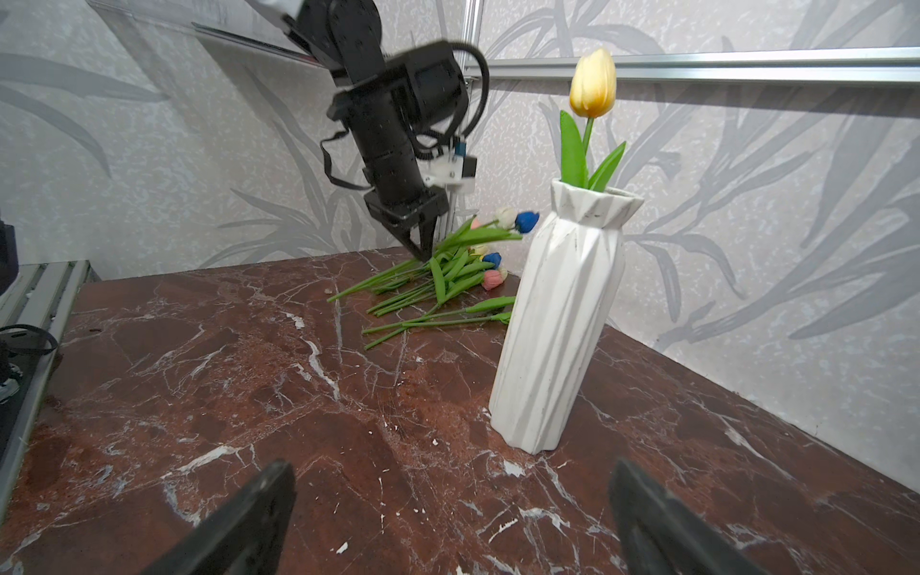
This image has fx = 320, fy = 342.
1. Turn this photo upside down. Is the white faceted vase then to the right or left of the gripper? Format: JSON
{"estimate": "left"}
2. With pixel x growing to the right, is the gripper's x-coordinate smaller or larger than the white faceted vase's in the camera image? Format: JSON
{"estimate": "smaller"}
